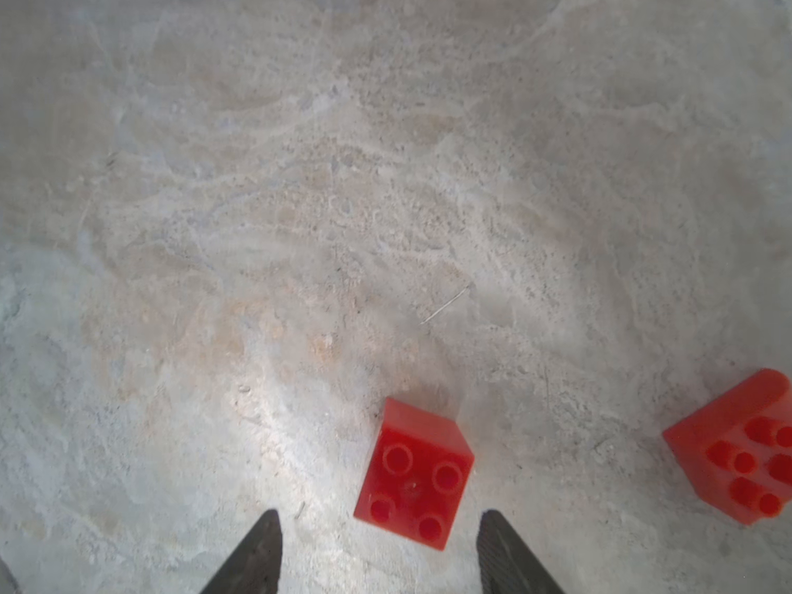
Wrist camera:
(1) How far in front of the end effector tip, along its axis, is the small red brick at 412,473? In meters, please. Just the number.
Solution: 0.022
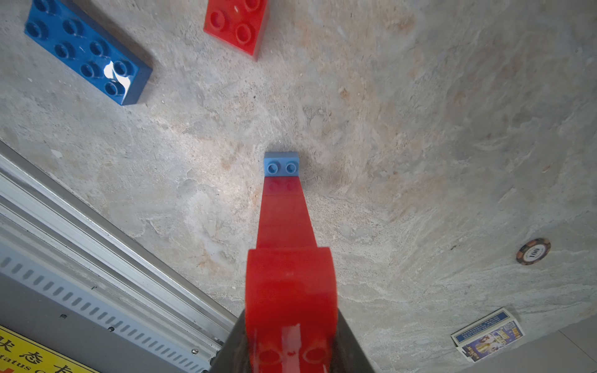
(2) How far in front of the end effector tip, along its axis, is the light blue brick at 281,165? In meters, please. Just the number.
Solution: 0.112
